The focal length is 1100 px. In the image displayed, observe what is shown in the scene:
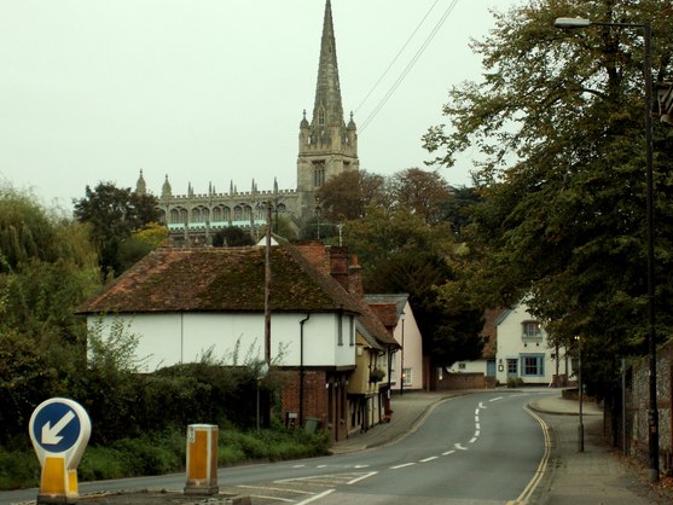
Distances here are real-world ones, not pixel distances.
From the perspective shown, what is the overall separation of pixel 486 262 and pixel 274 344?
1246cm

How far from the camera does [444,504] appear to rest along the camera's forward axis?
18.6m

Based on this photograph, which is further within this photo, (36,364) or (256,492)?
(36,364)

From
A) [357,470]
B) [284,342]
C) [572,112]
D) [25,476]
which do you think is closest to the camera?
[25,476]

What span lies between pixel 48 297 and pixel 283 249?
11.1 m

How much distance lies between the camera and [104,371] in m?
26.5

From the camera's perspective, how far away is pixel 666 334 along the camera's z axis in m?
30.1

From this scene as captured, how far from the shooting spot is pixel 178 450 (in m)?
28.9

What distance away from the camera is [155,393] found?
2940 centimetres

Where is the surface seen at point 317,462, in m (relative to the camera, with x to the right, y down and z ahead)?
(-0.60, 6.49, 34.04)

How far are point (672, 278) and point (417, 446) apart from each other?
15911mm

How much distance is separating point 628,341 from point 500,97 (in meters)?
8.62

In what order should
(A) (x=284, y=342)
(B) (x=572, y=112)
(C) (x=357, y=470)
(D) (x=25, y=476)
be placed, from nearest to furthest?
(D) (x=25, y=476)
(C) (x=357, y=470)
(B) (x=572, y=112)
(A) (x=284, y=342)

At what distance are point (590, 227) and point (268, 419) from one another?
44.5 feet

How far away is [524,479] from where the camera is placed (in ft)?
87.9

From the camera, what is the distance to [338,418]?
159ft

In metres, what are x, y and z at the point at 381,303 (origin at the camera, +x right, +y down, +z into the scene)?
(2.94, 3.38, 72.30)

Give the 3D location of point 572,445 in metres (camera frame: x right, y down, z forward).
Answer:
(9.01, 7.37, 42.15)

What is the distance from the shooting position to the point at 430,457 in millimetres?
35505

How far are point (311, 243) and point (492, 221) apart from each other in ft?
78.0

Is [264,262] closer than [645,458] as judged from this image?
No

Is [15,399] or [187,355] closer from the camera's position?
[15,399]

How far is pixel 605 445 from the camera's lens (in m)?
41.2
